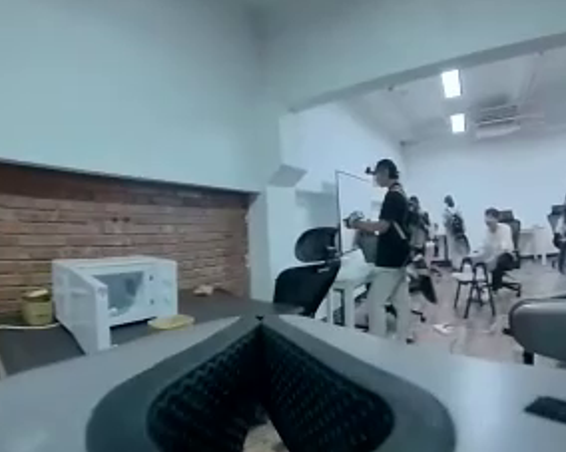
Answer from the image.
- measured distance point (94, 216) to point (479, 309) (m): 3.87
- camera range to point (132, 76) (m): 1.33
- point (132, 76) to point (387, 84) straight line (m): 1.69
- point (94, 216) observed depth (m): 1.34
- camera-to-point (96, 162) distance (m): 1.21
